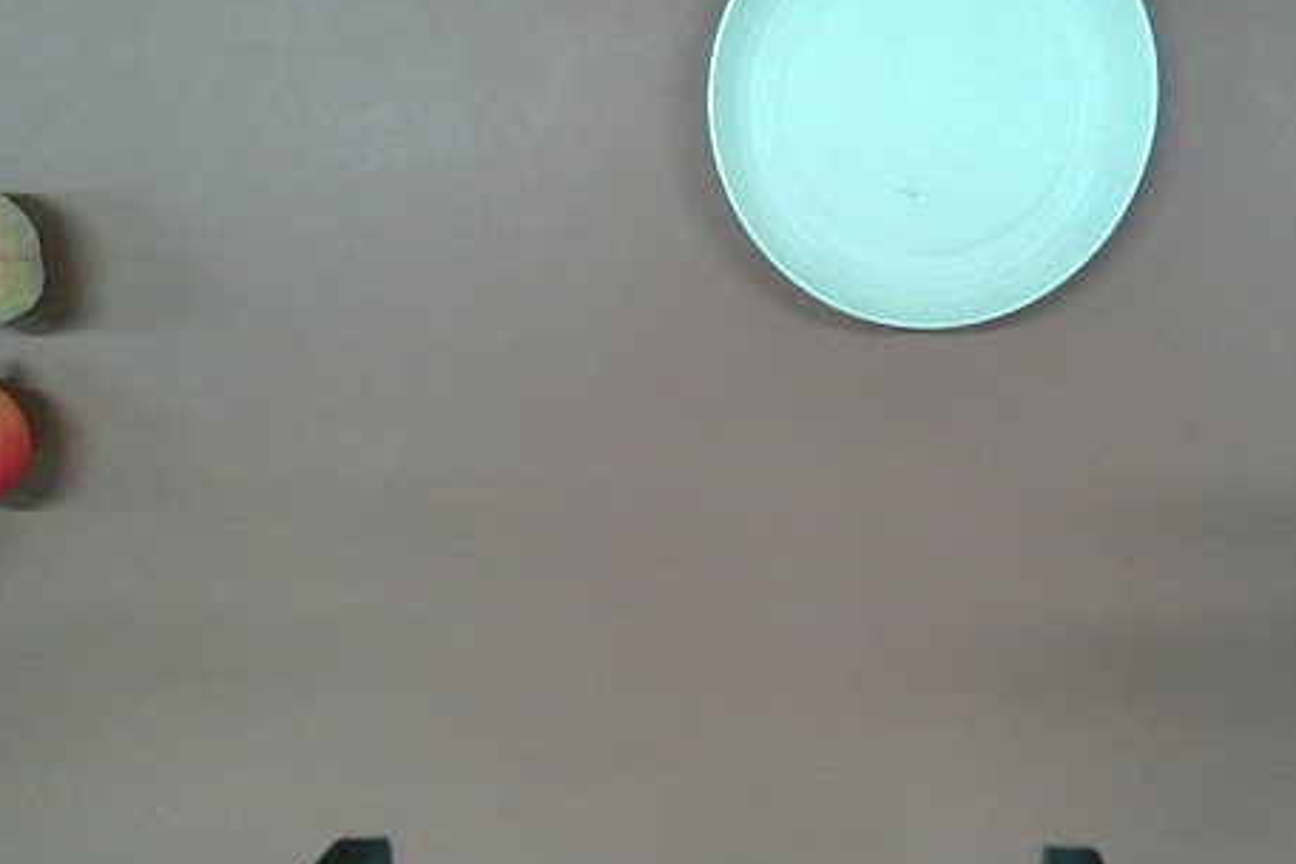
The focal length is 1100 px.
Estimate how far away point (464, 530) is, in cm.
64.2
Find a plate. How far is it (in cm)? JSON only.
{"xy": [936, 103], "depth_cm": 57.1}
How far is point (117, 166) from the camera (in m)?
0.607
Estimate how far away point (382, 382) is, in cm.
62.6
